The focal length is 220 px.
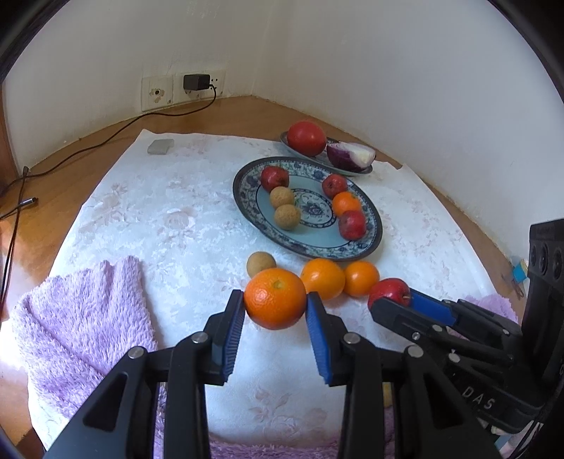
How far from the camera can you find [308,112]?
0.59 meters

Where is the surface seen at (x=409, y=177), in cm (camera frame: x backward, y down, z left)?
(-41.0, -14.5, -31.3)

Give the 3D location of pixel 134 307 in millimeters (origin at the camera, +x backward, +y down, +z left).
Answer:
(-120, 45, 93)

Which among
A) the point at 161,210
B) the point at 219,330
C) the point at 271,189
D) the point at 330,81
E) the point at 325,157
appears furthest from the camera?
the point at 330,81

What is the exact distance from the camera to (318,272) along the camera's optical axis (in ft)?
0.50

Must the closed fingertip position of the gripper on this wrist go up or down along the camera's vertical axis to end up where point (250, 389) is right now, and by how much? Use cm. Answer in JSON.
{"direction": "down", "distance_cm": 5.9}

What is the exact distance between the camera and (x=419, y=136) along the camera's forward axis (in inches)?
17.01

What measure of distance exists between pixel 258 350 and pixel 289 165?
0.767ft

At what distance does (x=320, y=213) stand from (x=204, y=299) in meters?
0.16

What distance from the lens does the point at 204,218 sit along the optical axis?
20.2 cm

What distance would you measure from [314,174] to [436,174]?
0.44 meters

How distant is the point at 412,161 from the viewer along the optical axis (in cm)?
48.3

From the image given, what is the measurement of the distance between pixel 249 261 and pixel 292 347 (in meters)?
0.07

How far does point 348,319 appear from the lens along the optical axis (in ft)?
0.54

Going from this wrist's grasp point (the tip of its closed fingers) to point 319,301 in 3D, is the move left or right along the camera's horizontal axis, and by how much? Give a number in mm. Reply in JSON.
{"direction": "right", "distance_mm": 24}

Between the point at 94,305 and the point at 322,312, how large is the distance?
5.96 inches

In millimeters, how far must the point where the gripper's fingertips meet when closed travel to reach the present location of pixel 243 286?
41

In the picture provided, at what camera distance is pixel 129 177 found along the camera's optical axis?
22.1cm

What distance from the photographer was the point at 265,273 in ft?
0.38

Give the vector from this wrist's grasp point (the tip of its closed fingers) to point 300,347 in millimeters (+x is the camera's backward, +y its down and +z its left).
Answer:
(-10, 41, -20)

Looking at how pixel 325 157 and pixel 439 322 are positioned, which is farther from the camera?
pixel 325 157

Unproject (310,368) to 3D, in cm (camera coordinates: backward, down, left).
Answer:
(-13.1, 8.9, -2.6)

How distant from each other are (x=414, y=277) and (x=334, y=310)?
0.12 m

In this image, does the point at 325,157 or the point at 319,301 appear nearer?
the point at 319,301

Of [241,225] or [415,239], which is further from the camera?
[415,239]

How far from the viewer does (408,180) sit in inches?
15.66

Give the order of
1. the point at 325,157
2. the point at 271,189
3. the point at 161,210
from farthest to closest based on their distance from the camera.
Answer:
the point at 325,157, the point at 271,189, the point at 161,210
